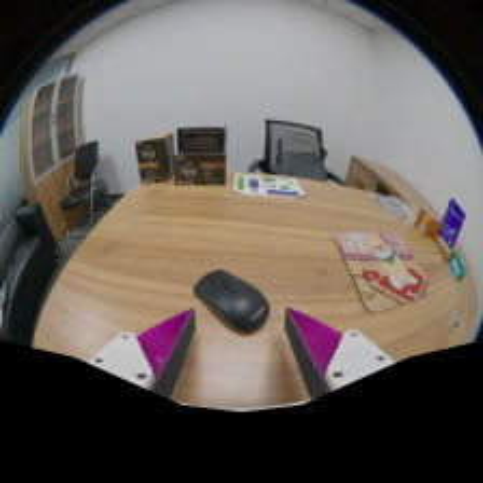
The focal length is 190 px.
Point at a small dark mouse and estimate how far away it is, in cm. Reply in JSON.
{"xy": [238, 302], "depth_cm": 22.0}
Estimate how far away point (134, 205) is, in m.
0.425
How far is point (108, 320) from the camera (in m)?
0.201
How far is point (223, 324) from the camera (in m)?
0.225
